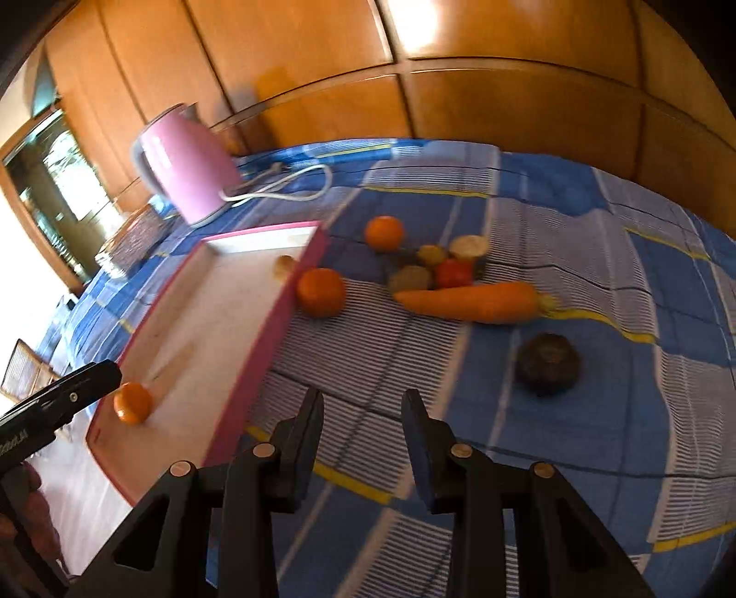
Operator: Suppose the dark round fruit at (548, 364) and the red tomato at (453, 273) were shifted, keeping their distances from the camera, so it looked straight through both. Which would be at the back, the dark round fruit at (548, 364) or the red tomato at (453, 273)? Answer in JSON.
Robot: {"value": "the red tomato"}
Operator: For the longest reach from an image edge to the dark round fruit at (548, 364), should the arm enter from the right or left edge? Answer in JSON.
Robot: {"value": "left"}
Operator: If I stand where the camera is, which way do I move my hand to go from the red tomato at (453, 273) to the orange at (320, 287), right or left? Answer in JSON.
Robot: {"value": "left"}
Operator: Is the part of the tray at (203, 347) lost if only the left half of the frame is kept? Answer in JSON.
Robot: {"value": "no"}
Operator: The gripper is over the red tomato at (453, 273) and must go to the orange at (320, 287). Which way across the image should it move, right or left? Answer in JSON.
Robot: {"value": "left"}
